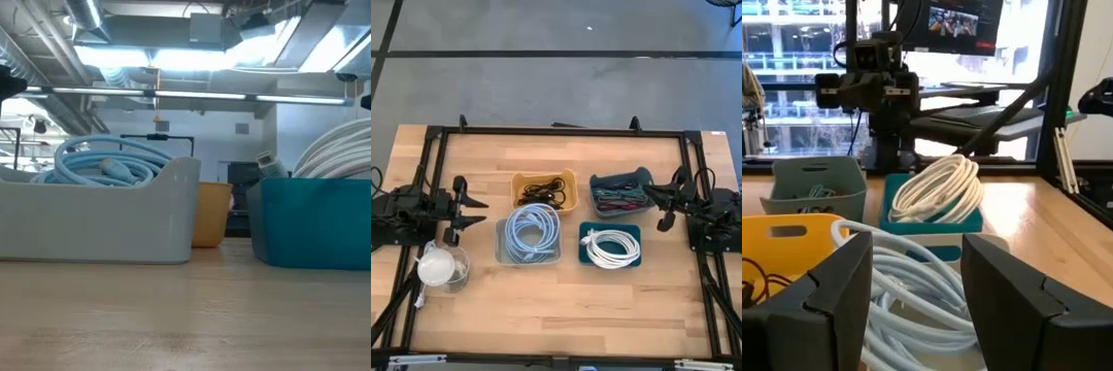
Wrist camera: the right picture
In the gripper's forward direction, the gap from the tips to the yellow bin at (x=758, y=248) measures twenty-four centimetres.
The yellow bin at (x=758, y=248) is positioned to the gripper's left.
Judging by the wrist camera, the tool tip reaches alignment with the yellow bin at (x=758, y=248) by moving down.
